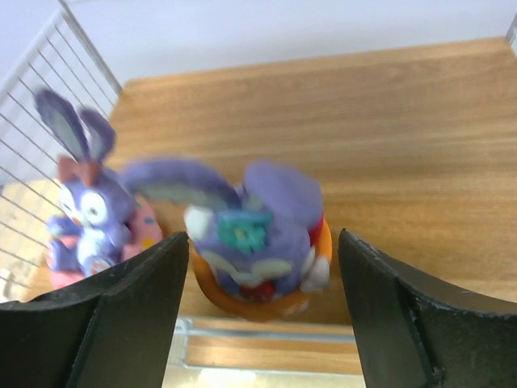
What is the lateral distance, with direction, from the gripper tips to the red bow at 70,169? left: 9 cm
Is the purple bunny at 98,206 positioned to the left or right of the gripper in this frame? left
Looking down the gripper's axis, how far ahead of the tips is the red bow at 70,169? 2 cm
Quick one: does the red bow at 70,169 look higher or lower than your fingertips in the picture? higher
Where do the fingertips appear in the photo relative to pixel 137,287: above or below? above
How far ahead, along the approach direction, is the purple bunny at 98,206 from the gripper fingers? 1 cm
